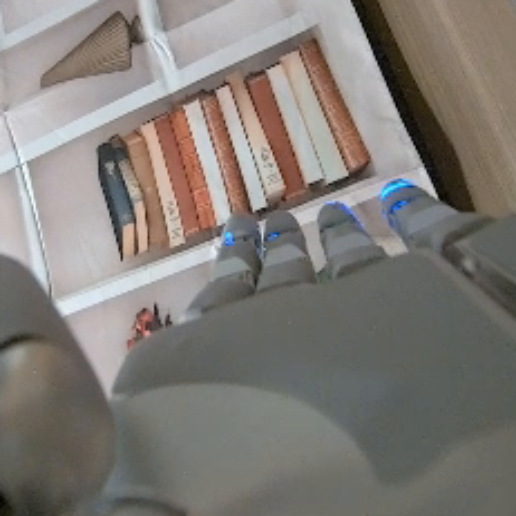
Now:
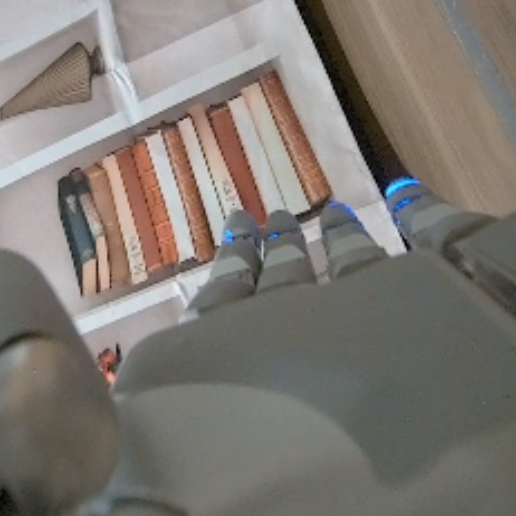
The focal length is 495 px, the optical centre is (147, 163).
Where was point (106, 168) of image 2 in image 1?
[144, 135]
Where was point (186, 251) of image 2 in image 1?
[223, 216]
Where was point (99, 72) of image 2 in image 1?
[138, 41]
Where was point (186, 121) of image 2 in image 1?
[224, 89]
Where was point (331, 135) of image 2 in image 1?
[371, 103]
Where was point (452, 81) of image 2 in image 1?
[501, 39]
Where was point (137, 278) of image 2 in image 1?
[174, 241]
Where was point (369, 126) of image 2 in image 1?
[411, 93]
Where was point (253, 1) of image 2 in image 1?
out of view
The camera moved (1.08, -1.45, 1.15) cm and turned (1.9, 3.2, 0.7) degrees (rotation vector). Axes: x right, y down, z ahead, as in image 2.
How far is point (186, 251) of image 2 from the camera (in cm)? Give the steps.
Same point in image 1: (223, 216)
Lens distortion: small, but non-square pixels can throw off triangulation
Depth by eye ≈ 47.4 cm
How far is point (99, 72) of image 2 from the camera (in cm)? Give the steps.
Same point in image 1: (138, 41)
Lens distortion: small, but non-square pixels can throw off triangulation
Depth by eye ≈ 54.5 cm
